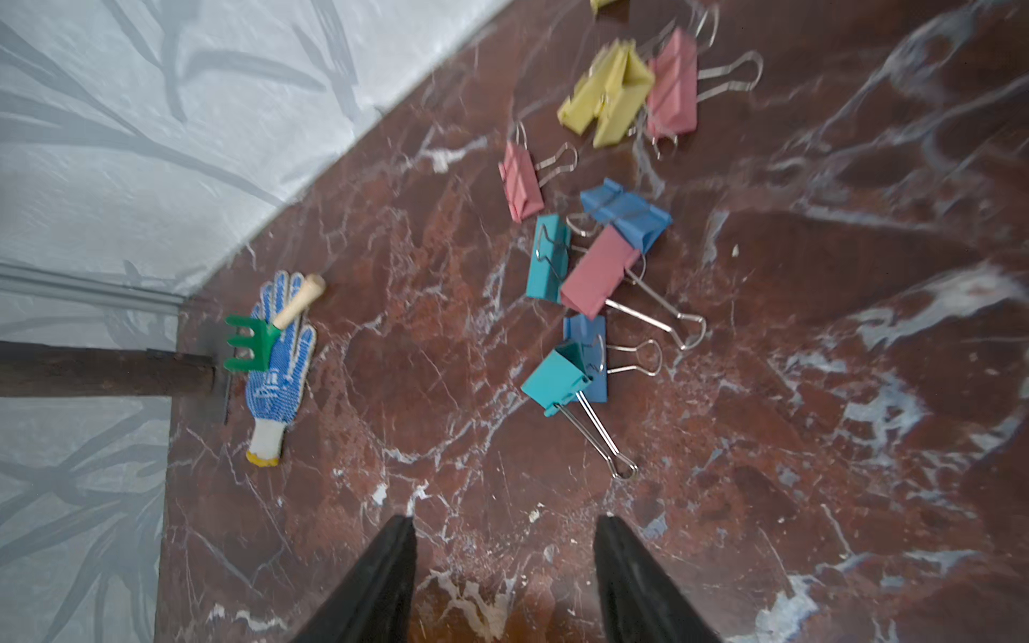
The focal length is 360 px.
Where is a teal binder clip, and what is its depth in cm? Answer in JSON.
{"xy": [559, 380], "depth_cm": 21.7}
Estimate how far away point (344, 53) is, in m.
0.381
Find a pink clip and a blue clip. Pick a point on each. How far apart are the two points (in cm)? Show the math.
Pink clip: pixel (598, 273), depth ≈ 21.9 cm
Blue clip: pixel (612, 206), depth ≈ 22.3 cm
Difference in the image plane ≈ 4.0 cm
Depth difference = 22.3 - 21.9 = 0.4 cm
Distance = √(difference in the image plane² + depth difference²) = √(4.0² + 0.4²) = 4.0 cm
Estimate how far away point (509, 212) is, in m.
0.290
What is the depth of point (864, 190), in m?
0.175
